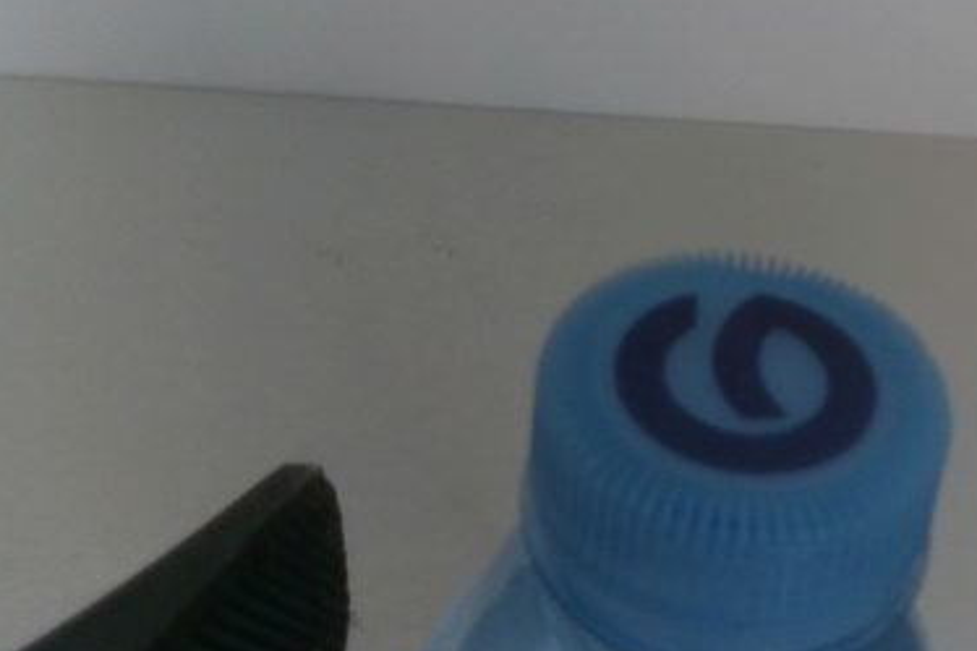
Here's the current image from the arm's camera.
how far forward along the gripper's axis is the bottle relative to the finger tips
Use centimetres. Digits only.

11.6

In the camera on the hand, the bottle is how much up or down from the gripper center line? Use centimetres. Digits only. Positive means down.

8.9

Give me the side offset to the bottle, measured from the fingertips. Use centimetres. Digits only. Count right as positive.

0.8

